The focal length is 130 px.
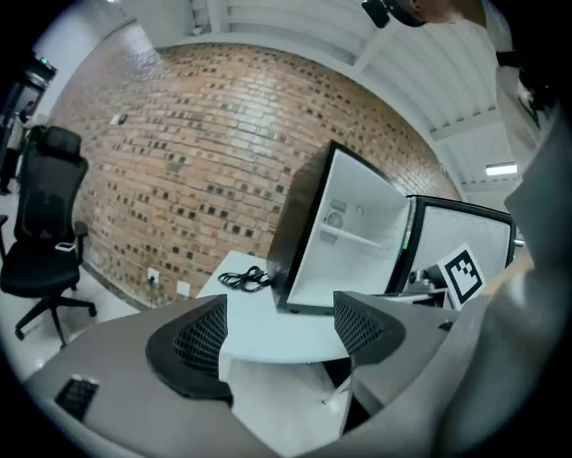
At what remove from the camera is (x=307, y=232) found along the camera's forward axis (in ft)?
1.07

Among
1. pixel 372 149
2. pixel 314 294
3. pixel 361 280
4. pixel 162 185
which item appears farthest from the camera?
pixel 372 149

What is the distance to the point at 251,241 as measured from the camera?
2.580 feet

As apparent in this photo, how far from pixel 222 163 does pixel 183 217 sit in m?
0.41

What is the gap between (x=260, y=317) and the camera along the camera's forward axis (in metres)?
0.30

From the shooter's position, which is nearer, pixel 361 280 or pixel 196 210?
pixel 361 280

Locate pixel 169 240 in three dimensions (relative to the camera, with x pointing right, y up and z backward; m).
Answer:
(-0.714, -0.085, -0.693)

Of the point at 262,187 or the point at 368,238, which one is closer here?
the point at 368,238

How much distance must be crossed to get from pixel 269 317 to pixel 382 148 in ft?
4.60

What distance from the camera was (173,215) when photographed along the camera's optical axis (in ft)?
2.26

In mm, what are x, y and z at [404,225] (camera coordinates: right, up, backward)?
(456, 3, -409)

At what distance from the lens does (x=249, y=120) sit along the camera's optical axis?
2.374 ft

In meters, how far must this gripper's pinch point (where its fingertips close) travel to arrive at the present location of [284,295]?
0.25

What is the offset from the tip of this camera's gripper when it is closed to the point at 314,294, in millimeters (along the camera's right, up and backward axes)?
(88, -163, -285)

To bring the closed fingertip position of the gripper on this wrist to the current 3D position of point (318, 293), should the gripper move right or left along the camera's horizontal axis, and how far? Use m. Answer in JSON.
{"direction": "right", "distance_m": 0.107}

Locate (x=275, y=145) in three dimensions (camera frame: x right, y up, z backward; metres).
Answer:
(-0.050, 0.508, -0.767)

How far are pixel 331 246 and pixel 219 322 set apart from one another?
57.2 cm

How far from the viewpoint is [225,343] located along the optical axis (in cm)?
19.2

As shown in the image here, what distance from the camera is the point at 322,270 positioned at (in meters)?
0.58

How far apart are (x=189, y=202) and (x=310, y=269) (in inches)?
30.39

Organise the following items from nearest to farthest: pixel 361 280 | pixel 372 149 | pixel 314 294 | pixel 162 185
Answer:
pixel 314 294, pixel 361 280, pixel 162 185, pixel 372 149

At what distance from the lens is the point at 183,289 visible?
72.3 centimetres

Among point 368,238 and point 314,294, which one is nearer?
point 314,294

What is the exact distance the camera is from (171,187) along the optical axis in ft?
2.21

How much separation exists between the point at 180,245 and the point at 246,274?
1.870 ft

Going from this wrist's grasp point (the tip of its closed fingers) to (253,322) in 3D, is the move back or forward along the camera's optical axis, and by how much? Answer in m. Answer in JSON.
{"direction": "forward", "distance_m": 0.164}

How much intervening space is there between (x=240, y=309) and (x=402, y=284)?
532 mm
